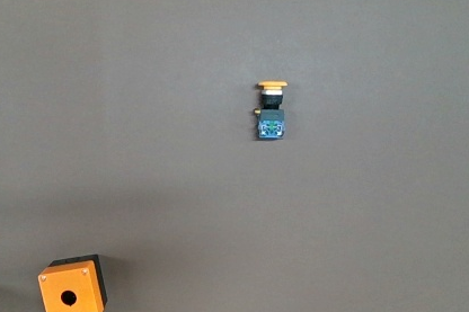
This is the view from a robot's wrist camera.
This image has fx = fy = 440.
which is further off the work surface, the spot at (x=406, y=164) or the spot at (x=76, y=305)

the spot at (x=76, y=305)

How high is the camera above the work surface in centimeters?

approximately 62.5 cm

